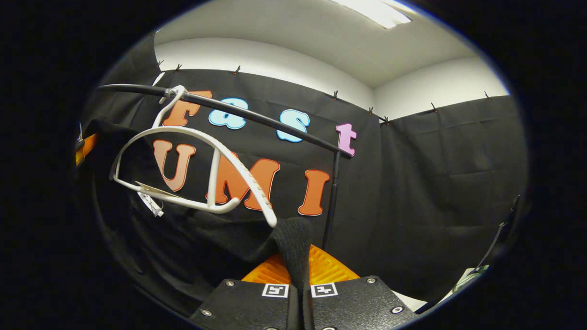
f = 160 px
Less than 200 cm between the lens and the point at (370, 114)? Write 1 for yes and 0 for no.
1
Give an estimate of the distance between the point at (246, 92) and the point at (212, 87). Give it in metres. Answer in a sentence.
The vector from the point at (246, 92) to the point at (212, 87) has a length of 0.242 m.
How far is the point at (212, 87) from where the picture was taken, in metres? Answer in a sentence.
The estimated depth of the point at (212, 87) from the camera is 0.805 m.
